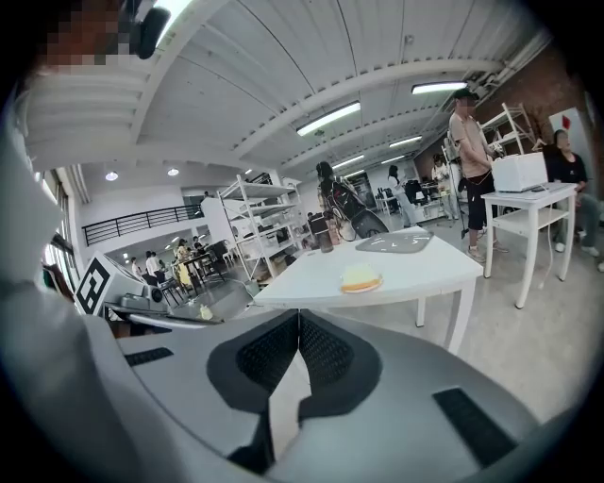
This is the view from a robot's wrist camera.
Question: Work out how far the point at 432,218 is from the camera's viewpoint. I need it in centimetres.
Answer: About 287.7 cm

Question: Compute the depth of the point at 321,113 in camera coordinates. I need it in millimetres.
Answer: About 2328 mm

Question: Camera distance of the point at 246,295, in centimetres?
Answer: About 228.2 cm

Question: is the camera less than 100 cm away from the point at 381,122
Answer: No

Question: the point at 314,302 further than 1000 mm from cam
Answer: No

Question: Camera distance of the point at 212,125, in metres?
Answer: About 1.763 m

